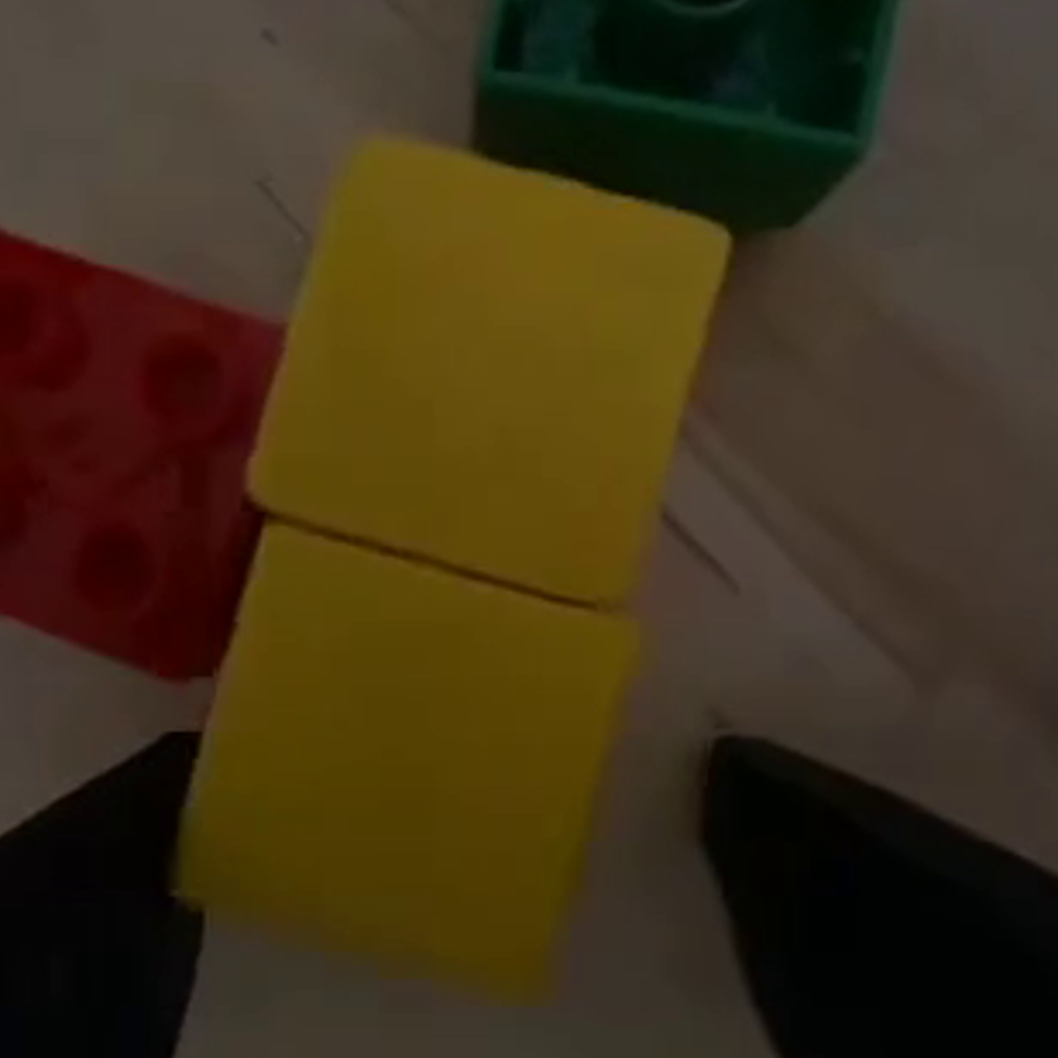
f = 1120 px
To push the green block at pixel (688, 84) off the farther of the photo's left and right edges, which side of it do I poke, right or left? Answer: Right
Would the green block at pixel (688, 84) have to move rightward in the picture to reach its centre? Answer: No
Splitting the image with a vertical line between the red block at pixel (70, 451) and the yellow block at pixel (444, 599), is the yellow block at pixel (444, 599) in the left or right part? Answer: Right
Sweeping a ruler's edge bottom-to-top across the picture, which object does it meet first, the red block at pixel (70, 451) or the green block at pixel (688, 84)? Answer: The red block
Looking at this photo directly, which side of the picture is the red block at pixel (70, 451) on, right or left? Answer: Left
